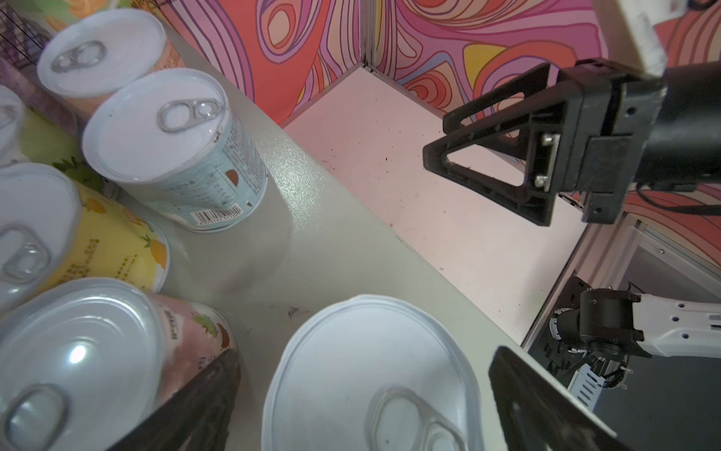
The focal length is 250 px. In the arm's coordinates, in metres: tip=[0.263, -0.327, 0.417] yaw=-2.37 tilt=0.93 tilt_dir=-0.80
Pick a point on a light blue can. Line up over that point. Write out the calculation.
Light blue can: at (166, 139)
Going straight down, the gripper lands at: (360, 366)
Error right in the image ≈ -0.104 m
Error up in the image ≈ 0.100 m
Image right, in the arm's axes = (cos(yaw), sin(yaw)) = (cos(-2.37), sin(-2.37)) = (-0.717, -0.697)
Image up, in the arm's axes = (-sin(yaw), cos(yaw)) = (0.697, -0.717)
Move = error right × image right + error up × image up = -0.104 × (-0.717, -0.697) + 0.100 × (0.697, -0.717) = (0.144, 0.001) m
Target = tip + move = (0.263, -0.327) + (0.144, 0.001) = (0.407, -0.326) m
Length of the move = √(0.144² + 0.001²) = 0.144 m
Lined up to begin with (within 0.02 m)? 0.144 ≥ 0.02, so no
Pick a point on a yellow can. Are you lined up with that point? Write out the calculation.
Yellow can: at (71, 235)
Going straight down, the gripper lands at: (360, 366)
Error right in the image ≈ -0.132 m
Error up in the image ≈ 0.049 m
Image right, in the arm's axes = (cos(yaw), sin(yaw)) = (cos(-2.37), sin(-2.37)) = (-0.717, -0.697)
Image up, in the arm's axes = (-sin(yaw), cos(yaw)) = (0.697, -0.717)
Move = error right × image right + error up × image up = -0.132 × (-0.717, -0.697) + 0.049 × (0.697, -0.717) = (0.129, 0.057) m
Target = tip + move = (0.263, -0.327) + (0.129, 0.057) = (0.392, -0.270) m
Length of the move = √(0.129² + 0.057²) = 0.141 m
Lined up (within 0.02 m)? 0.141 ≥ 0.02, so no
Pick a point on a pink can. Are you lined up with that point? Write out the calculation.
Pink can: at (103, 346)
Going straight down, the gripper lands at: (360, 366)
Error right in the image ≈ -0.098 m
Error up in the image ≈ 0.006 m
Image right, in the arm's axes = (cos(yaw), sin(yaw)) = (cos(-2.37), sin(-2.37)) = (-0.717, -0.697)
Image up, in the arm's axes = (-sin(yaw), cos(yaw)) = (0.697, -0.717)
Move = error right × image right + error up × image up = -0.098 × (-0.717, -0.697) + 0.006 × (0.697, -0.717) = (0.074, 0.064) m
Target = tip + move = (0.263, -0.327) + (0.074, 0.064) = (0.337, -0.263) m
Length of the move = √(0.074² + 0.064²) = 0.098 m
Lined up (within 0.02 m)? 0.098 ≥ 0.02, so no
